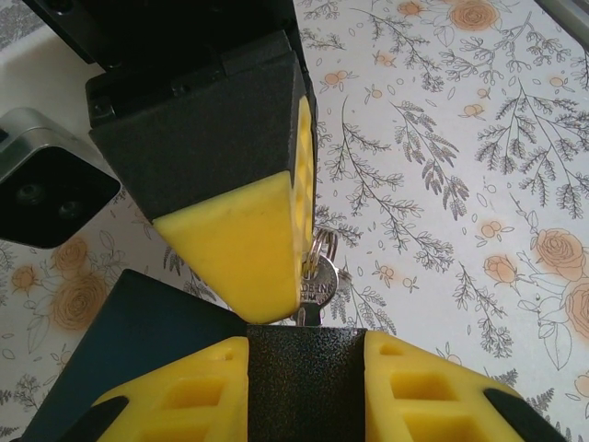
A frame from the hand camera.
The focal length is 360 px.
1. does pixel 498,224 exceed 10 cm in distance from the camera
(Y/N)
Y
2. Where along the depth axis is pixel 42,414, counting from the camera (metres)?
I'd estimate 0.105 m.
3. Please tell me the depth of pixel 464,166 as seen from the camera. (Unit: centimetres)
Around 25.6 cm.
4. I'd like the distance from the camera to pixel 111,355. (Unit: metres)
That's 0.110 m.
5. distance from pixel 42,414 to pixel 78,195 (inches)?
Somewhere around 3.0 in.
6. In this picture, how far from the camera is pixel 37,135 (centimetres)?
Maybe 11.7 cm.
